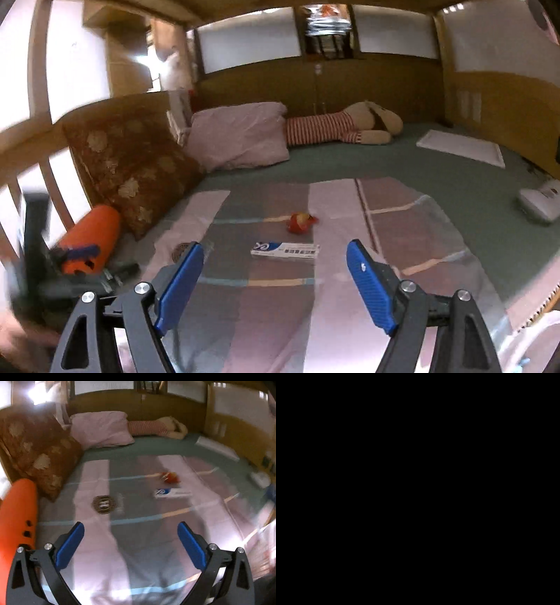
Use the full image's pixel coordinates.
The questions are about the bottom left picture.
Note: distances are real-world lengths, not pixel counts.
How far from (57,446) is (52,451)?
0.049 m

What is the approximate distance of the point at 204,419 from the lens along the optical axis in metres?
1.271

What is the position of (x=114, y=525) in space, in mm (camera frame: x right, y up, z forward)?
(-64, -89, 302)

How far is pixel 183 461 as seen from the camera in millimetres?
603

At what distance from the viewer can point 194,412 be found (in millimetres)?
1174

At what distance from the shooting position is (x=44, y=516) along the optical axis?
0.961 ft

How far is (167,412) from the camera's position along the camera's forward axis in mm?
1144

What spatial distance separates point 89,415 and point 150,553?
40.16 inches

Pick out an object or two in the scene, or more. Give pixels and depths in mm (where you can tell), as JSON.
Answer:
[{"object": "orange cylinder", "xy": [14, 533]}, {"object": "round brown wrapper", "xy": [104, 503], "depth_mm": 360}, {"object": "red crumpled wrapper", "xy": [170, 478], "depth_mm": 428}, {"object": "brown patterned cushion", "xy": [36, 451], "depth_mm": 291}]

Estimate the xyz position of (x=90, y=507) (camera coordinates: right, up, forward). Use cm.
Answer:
(-15.0, -4.7, 33.9)

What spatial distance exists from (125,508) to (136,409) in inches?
48.82

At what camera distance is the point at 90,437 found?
676mm

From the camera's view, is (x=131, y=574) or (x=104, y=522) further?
(x=104, y=522)

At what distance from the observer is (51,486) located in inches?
13.29

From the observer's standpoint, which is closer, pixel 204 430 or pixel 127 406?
pixel 127 406

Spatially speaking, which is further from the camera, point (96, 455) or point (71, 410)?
point (71, 410)

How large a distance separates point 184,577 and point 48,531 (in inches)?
15.54

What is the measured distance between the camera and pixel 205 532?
0.918 feet
